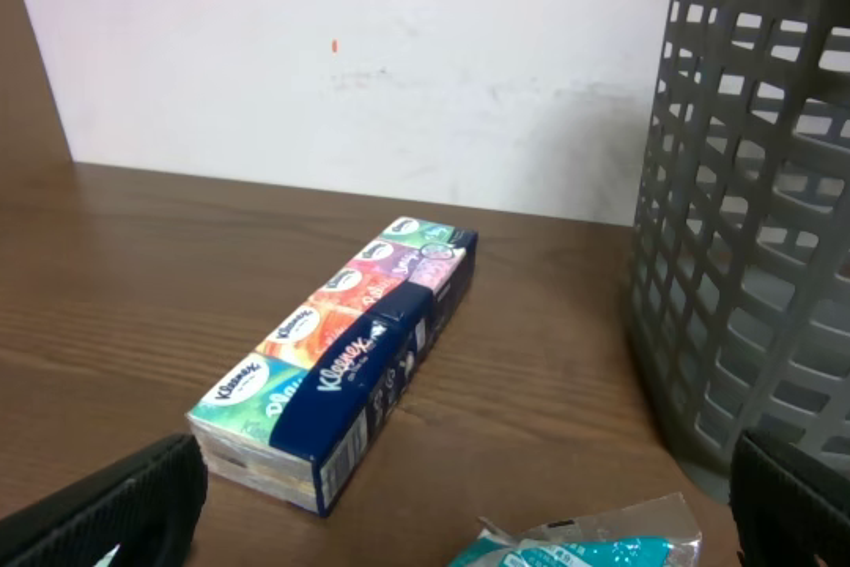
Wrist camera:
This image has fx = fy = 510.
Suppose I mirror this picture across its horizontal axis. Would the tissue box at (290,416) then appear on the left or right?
Left.
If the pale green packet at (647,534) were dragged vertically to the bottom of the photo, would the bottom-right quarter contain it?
Yes.
